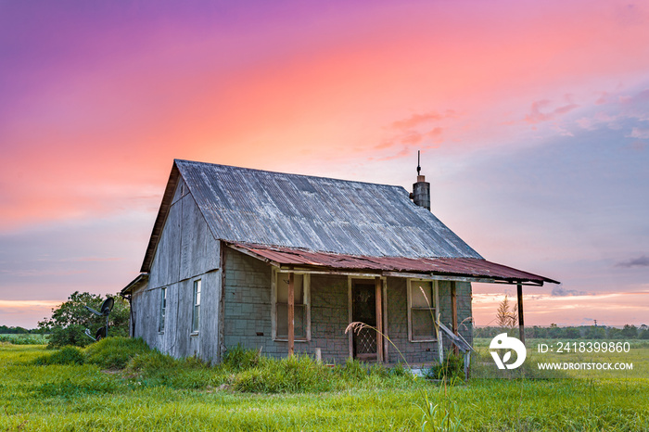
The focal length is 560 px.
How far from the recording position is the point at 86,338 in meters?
28.6

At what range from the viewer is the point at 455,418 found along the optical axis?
597 centimetres

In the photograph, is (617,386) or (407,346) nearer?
(617,386)

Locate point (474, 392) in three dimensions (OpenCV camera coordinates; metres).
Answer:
(2.57, 3.03, 9.61)

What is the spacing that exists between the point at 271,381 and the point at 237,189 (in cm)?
827

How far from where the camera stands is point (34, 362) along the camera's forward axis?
17.3 meters

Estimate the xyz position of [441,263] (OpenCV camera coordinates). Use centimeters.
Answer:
(354, 144, 1691)

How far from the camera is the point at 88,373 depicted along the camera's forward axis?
587 inches

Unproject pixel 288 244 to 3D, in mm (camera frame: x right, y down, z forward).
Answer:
(-1006, 797, 15789)

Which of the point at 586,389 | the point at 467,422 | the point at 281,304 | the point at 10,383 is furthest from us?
the point at 281,304

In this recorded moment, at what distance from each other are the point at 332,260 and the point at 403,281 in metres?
3.82

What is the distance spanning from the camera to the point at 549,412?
8078 millimetres

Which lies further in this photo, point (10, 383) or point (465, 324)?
point (465, 324)

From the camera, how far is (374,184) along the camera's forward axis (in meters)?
22.9

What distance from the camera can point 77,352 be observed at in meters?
18.5

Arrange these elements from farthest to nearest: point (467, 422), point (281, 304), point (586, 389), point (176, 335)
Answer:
point (176, 335) > point (281, 304) > point (586, 389) > point (467, 422)

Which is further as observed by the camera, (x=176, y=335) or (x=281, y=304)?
(x=176, y=335)

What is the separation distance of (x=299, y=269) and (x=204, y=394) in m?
3.76

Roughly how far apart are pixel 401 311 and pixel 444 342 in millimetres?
1755

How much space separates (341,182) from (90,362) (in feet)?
35.9

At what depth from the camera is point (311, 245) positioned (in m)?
16.1

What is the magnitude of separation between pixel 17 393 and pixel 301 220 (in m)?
9.26

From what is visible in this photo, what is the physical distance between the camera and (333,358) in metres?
15.2
